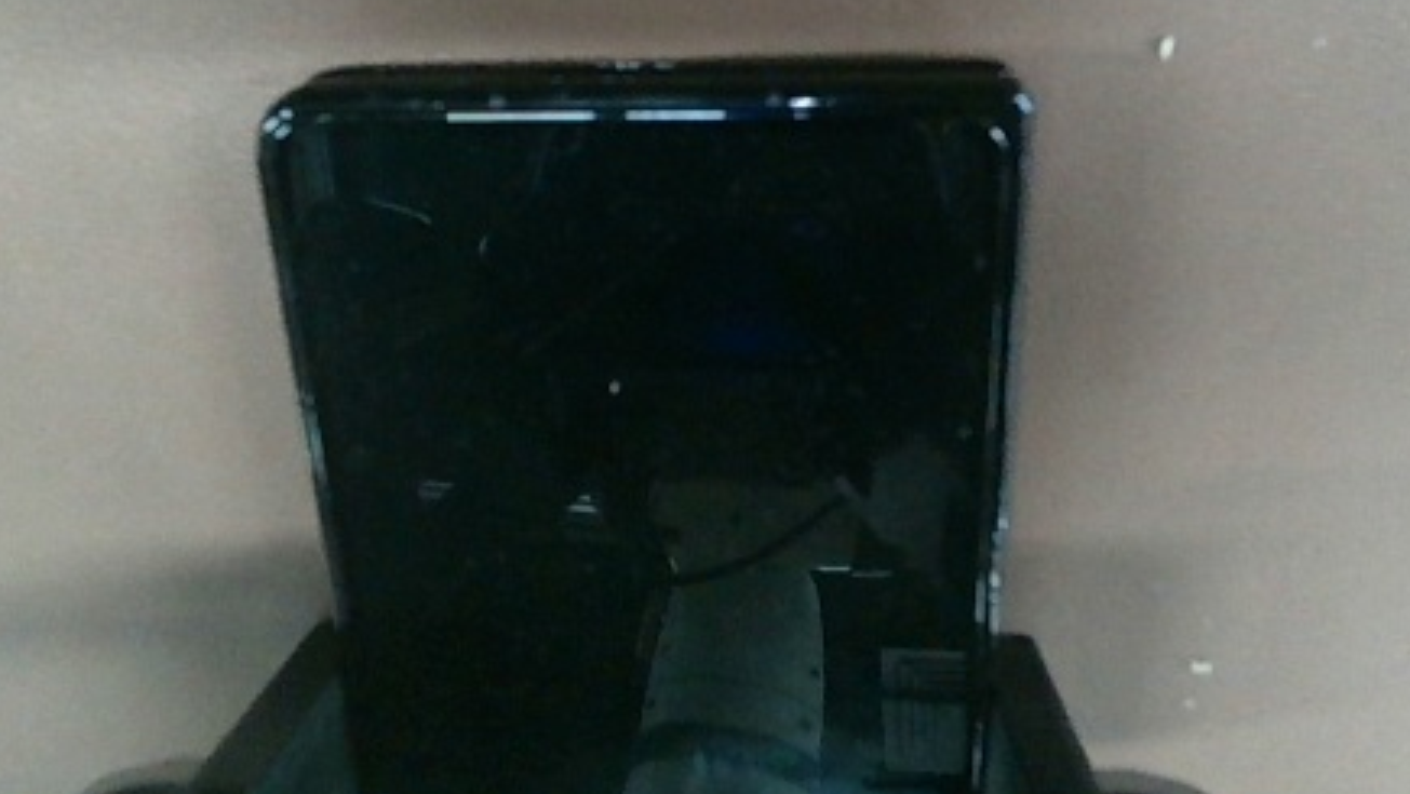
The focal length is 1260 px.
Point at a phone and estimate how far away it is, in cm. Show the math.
Position in the image: (653, 332)
Edge pixels: (324, 533), (998, 518)
Apparent size = sqrt((998 - 324)^2 + (533 - 518)^2) = 674 px
True size: about 6.7 cm
Distance = focal length * true size / apparent size = 1260 * 6.7 / 674 = 12.5 cm
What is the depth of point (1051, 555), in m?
0.147
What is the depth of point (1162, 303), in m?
0.135
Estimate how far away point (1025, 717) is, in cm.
12.9
